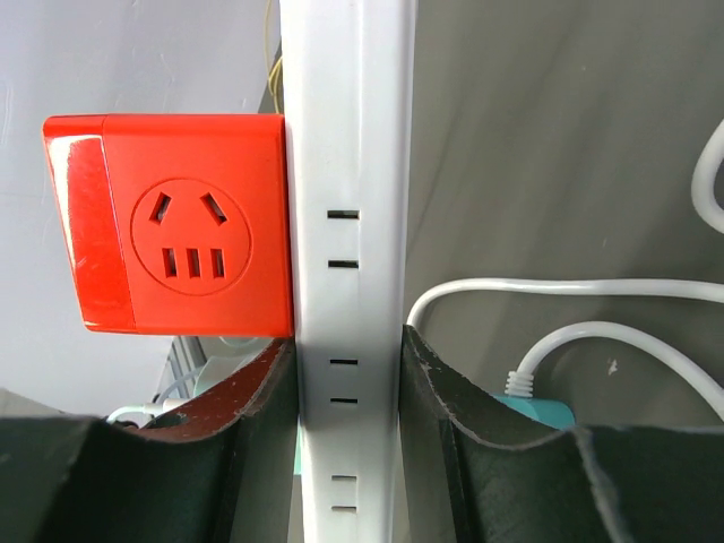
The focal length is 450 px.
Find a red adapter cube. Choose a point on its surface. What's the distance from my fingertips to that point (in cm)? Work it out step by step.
Where the fingertips would meet: at (350, 335), depth ≈ 14.9 cm
Red adapter cube: at (172, 200), depth ≈ 11.4 cm
Ahead = object depth − fingertip depth = 11.4 − 14.9 = -3.5 cm
Right of the fingertips ≈ -4.5 cm
Down from the fingertips ≈ -3.9 cm
Straight-line distance = √(ahead² + right² + down²) = √((-3.5)² + (-4.5)² + (-3.9)²) = 6.9 cm
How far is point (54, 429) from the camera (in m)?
0.033
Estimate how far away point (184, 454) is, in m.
0.042
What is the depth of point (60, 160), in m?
0.111
